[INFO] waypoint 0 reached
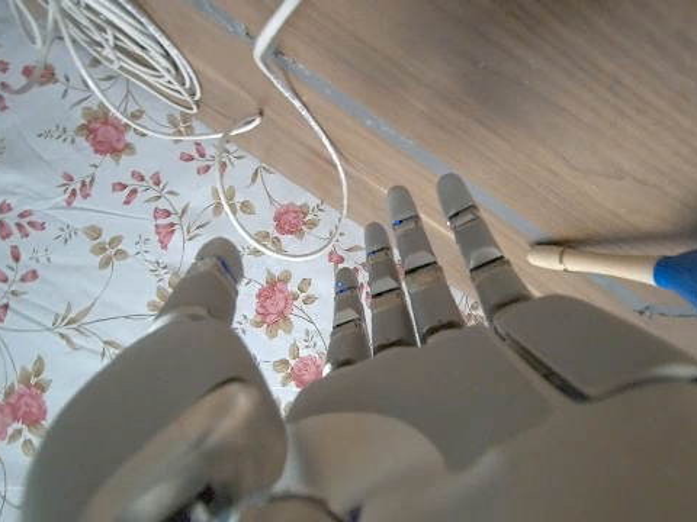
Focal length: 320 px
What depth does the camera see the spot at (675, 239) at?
About 19.0 cm.
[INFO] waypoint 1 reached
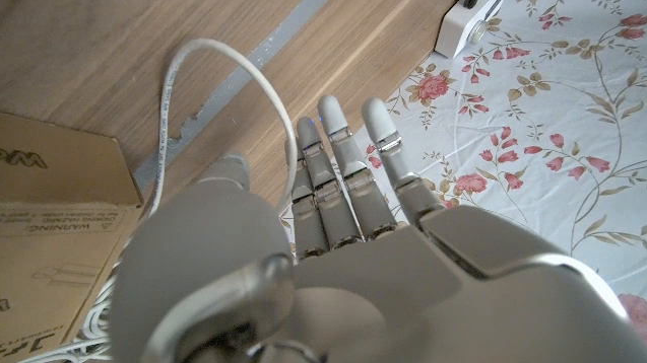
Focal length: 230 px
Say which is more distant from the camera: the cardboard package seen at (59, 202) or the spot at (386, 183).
The spot at (386, 183).
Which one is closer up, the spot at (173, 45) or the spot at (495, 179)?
The spot at (173, 45).
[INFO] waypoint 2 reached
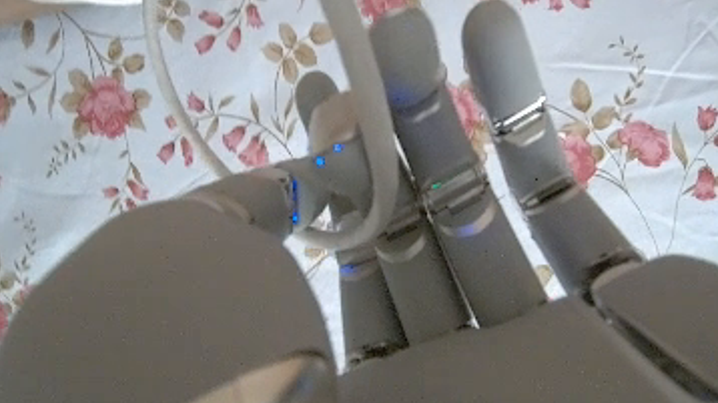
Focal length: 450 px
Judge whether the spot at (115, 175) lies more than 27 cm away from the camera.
Yep.
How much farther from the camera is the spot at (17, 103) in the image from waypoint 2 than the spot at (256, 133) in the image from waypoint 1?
20.0 cm.
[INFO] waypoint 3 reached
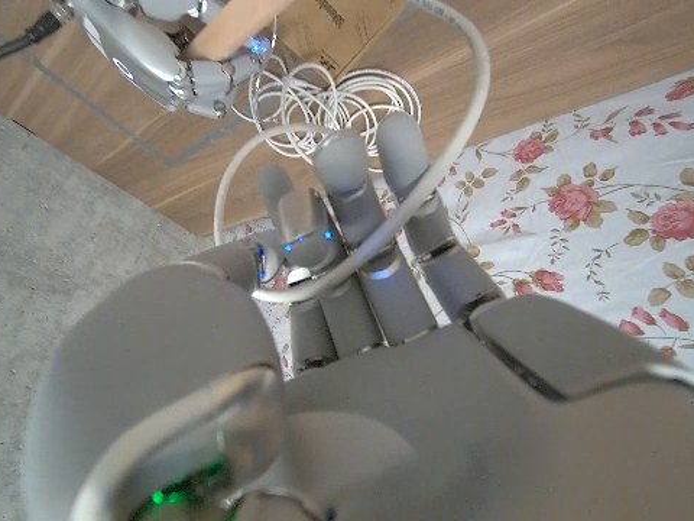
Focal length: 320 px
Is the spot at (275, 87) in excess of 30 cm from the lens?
Yep.
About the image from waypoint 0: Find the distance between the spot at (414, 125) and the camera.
About 22.8 cm.
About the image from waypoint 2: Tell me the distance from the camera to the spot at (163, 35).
About 44.7 cm.
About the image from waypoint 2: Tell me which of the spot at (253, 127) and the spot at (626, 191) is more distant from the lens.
The spot at (253, 127).
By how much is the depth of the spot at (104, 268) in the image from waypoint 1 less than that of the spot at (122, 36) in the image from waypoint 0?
17.6 cm.
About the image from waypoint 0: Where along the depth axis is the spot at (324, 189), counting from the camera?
About 45.3 cm.
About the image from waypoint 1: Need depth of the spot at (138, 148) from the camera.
About 18.8 cm.
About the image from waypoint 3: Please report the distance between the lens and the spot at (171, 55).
About 29.6 cm.
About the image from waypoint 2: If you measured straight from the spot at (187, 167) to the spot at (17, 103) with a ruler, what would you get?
About 19.2 cm.
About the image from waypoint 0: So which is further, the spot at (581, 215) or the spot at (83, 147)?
The spot at (83, 147).
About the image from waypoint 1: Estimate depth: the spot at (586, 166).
About 34.5 cm.
